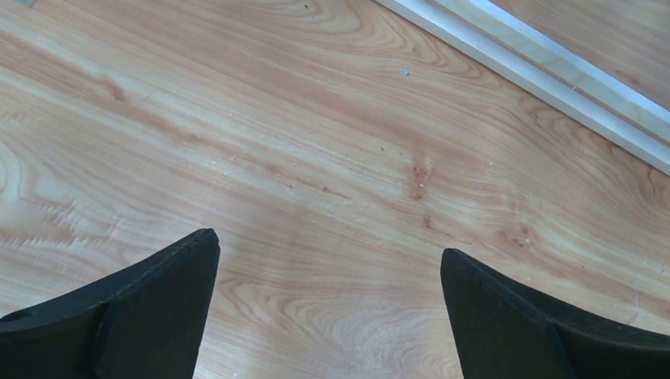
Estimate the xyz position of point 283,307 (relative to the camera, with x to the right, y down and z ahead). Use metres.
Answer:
(-0.033, 0.075, 0.252)

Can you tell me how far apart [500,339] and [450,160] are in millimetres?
212

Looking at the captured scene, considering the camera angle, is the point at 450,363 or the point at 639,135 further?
the point at 639,135

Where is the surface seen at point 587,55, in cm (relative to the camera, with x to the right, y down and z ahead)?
(21.1, -11.2, 33.9)

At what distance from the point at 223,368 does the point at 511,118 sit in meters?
0.273

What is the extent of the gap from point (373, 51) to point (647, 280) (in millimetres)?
278

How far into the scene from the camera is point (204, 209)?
253mm

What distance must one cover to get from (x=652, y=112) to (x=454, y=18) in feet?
0.504

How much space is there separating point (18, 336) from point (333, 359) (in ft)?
0.719

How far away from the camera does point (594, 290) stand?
0.301 meters

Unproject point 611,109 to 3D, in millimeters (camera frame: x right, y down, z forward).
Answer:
(205, -59, 299)

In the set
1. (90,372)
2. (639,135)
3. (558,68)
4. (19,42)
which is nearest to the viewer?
(90,372)

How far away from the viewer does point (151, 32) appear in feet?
0.873

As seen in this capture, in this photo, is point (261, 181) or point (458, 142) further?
point (458, 142)

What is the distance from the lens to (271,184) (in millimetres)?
265

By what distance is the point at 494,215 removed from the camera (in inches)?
11.60

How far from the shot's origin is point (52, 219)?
0.233 m

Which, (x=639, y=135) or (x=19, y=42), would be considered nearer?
(x=19, y=42)

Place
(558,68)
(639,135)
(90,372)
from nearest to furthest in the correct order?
1. (90,372)
2. (558,68)
3. (639,135)

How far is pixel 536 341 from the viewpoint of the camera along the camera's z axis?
7.9 cm

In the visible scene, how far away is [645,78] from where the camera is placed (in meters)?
0.348

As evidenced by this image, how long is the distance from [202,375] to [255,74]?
0.198 metres

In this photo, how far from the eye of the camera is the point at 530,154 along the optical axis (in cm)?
31.0
